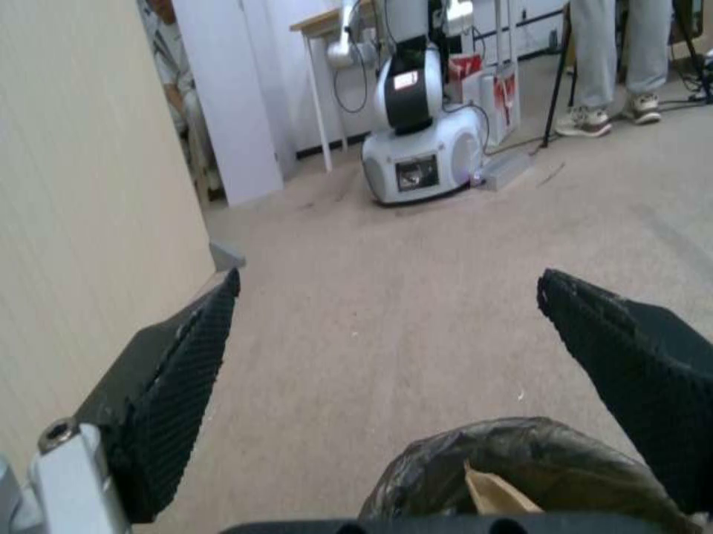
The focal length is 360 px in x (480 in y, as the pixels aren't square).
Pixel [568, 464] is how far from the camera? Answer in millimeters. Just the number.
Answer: 264
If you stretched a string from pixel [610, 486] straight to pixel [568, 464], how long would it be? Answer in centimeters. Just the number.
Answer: 2.6
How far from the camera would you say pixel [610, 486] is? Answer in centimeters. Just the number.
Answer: 25.1
